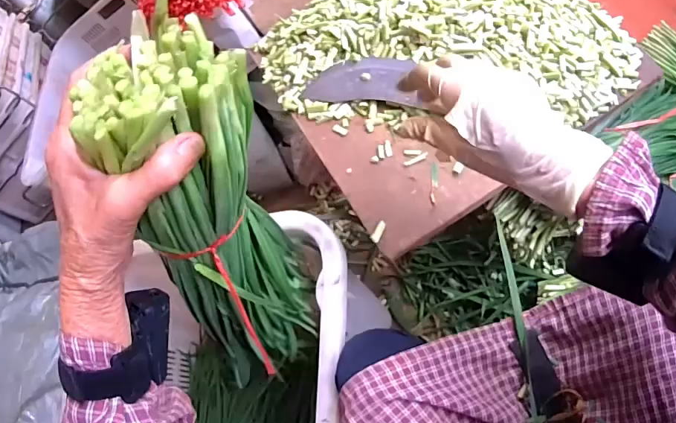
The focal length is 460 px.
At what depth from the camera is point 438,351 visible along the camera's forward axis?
1.411 feet

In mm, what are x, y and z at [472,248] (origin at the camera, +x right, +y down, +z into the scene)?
(225, 59, 737)

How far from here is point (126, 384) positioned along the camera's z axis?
25.1 centimetres

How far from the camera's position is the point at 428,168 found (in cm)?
48.1

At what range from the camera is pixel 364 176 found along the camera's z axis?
504 mm

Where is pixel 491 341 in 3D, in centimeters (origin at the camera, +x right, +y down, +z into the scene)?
(16.5, 13.6, 45.4)

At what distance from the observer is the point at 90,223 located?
0.22 meters

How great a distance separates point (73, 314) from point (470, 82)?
0.981 feet

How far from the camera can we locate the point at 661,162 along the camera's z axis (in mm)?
558

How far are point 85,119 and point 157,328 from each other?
0.557ft

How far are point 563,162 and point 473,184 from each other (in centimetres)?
20.3

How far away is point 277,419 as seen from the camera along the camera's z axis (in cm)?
74.9

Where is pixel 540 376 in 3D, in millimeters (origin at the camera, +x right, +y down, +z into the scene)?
(220, 173, 435)

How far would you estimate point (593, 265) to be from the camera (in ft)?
0.92

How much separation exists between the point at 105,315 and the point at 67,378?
4.9 centimetres

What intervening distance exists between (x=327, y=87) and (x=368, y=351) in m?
0.33

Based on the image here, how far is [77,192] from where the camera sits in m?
0.22
